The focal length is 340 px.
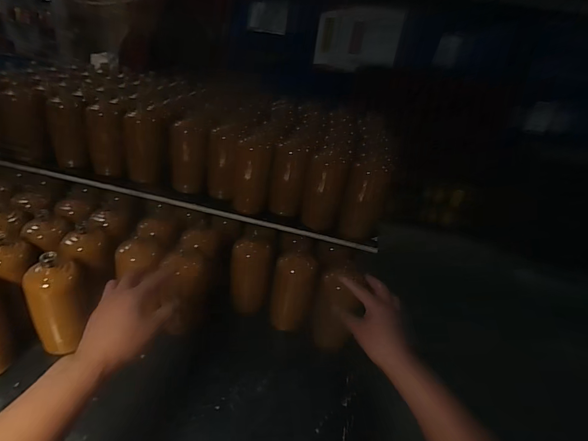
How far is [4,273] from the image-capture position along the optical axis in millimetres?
557

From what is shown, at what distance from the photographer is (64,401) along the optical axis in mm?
302

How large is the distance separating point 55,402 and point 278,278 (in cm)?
42.6

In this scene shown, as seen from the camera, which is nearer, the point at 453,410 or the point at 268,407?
the point at 453,410

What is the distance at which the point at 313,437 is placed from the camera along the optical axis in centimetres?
54.3

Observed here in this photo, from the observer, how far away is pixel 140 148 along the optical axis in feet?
2.63

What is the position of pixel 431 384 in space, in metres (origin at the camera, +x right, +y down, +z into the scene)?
(0.158, 0.188, 0.399)

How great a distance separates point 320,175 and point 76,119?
0.60 metres

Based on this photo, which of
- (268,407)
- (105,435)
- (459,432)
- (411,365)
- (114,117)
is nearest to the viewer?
(459,432)

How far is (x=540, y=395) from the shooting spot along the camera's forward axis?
17.93 inches

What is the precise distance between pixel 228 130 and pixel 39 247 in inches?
17.42

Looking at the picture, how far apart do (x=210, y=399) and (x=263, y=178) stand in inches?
17.47

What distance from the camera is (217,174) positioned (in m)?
0.80

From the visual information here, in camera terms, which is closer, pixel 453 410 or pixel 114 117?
pixel 453 410

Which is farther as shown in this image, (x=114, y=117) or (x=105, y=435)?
(x=114, y=117)

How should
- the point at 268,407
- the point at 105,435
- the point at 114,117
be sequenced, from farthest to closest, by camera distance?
1. the point at 114,117
2. the point at 268,407
3. the point at 105,435

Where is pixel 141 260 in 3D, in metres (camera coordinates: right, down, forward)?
(-0.291, 0.076, 0.631)

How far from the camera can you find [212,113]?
859mm

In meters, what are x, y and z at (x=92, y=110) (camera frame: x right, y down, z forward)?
(-0.477, -0.260, 0.777)

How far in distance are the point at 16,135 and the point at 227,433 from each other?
0.87 meters

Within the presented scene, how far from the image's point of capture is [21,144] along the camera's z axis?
0.83m

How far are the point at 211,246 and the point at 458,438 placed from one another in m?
0.51

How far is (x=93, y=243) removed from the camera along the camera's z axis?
63.9cm
